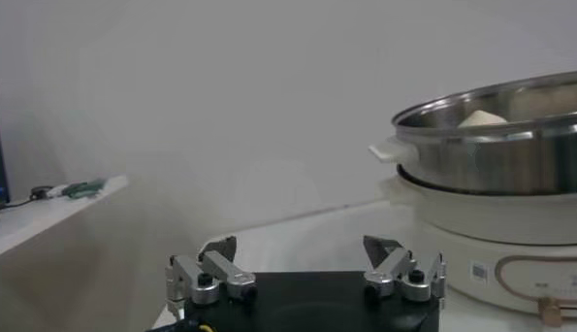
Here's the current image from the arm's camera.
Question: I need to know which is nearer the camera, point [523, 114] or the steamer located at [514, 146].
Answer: the steamer located at [514, 146]

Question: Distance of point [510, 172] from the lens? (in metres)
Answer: 0.312 m

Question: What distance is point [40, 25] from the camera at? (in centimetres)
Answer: 68.7 cm

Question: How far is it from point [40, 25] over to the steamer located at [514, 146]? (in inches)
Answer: 35.3 in

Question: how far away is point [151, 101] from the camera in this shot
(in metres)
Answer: 0.723 m

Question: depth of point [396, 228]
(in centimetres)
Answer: 60.6 cm

